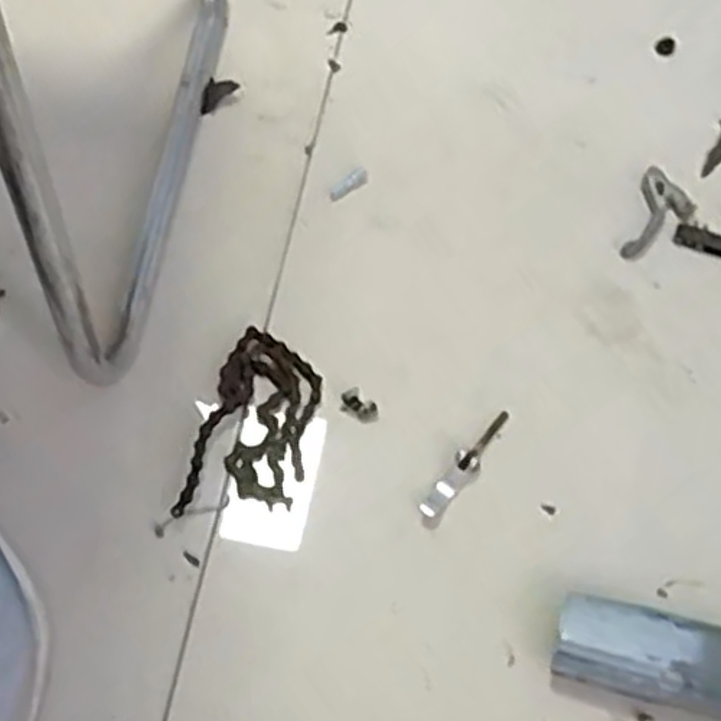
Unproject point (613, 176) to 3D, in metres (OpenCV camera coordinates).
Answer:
(0.199, -0.145, 0.800)

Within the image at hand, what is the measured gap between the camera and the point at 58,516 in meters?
0.627

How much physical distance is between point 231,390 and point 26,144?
26.3 centimetres

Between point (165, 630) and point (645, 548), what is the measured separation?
32.5 centimetres

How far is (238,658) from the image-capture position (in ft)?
1.968

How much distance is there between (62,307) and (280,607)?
24.2 cm

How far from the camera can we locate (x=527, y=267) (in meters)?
0.757

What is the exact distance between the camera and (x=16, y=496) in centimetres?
63.1

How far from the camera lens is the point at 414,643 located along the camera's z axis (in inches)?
24.07

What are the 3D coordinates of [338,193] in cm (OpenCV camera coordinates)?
(-2.1, -13.4, 78.3)

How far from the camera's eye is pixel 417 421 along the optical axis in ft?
2.245

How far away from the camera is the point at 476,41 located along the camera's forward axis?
0.882m

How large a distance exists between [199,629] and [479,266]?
0.352m

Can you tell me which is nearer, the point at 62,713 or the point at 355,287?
the point at 62,713

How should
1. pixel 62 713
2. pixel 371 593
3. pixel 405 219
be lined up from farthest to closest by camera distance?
pixel 405 219, pixel 371 593, pixel 62 713

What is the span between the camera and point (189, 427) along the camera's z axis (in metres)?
0.661

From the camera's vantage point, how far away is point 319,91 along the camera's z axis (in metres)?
0.837

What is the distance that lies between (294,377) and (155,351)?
4.16 inches

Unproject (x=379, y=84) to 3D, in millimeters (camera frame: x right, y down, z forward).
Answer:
(13, -238, 847)

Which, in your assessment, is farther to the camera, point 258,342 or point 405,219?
point 405,219

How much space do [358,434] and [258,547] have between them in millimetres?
109

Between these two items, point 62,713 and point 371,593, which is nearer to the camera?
point 62,713

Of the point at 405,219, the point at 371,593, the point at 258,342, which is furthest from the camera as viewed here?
the point at 405,219
